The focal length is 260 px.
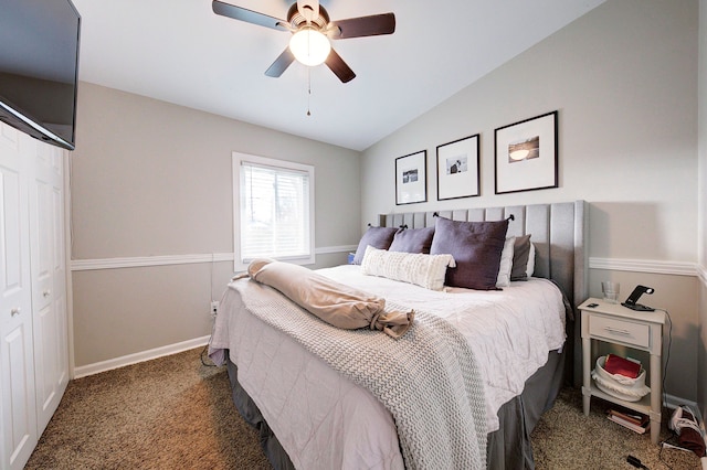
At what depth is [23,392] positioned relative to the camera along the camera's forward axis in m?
1.32

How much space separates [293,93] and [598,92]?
2475mm

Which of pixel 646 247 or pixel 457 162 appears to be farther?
pixel 457 162

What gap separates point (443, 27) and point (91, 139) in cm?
296

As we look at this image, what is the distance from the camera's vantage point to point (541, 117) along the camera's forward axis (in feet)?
6.97

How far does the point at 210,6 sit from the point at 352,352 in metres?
2.16

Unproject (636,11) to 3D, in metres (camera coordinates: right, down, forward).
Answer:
(1.89, -1.50, 1.71)

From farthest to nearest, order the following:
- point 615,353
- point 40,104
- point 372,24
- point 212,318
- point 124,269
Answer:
point 212,318 > point 124,269 > point 615,353 > point 372,24 > point 40,104

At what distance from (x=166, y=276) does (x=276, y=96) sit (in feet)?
6.78

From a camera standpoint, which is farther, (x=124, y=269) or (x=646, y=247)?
(x=124, y=269)

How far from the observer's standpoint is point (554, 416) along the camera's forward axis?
1.61 m

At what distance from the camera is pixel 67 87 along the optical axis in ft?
3.48

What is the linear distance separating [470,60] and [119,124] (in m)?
3.14

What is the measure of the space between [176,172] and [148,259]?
88 centimetres

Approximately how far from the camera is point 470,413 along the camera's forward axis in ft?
2.78

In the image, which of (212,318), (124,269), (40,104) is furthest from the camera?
(212,318)

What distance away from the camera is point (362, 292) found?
47.5 inches

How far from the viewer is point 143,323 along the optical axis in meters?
2.37

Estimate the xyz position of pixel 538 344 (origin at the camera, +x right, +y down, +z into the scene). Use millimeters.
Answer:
(1031, 612, 1425)

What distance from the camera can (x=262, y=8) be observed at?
5.34 feet

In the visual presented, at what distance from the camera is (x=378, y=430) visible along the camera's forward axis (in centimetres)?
65

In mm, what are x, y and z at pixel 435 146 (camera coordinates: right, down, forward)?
(947, -1023, 2941)

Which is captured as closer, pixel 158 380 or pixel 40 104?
pixel 40 104
